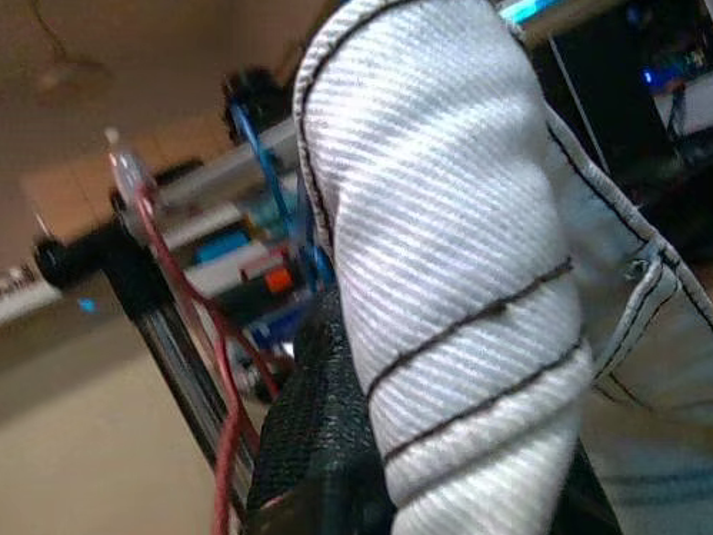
**Please estimate how far the spot at (355, 155) lies from the spot at (303, 512).
a: 1.2 inches
b: 1.8 inches**
b

**Now find how far the spot at (380, 138) is from the spot at (182, 334).
a: 176.7 inches
b: 23.3 inches
c: 90.0 inches
d: 45.8 inches**
b

**Could you estimate how far the spot at (303, 512) is from the camera?
a: 0.7 inches
b: 1.4 inches
c: 3.0 inches
d: 6.4 inches**
c

**The spot at (182, 334) or the spot at (436, 479), which one's closer?
a: the spot at (182, 334)
b: the spot at (436, 479)**
b

**Say which is nearer to the lens: the spot at (629, 129) or the spot at (377, 163).
a: the spot at (629, 129)
b: the spot at (377, 163)**
b

**Say how far the spot at (377, 163) is from the spot at (629, 129).
a: 20.1 inches
b: 39.3 inches**
b

**what is distance of the spot at (380, 138) to the camera
a: 1.4 inches
b: 3.9 inches
c: 2.4 inches**
c

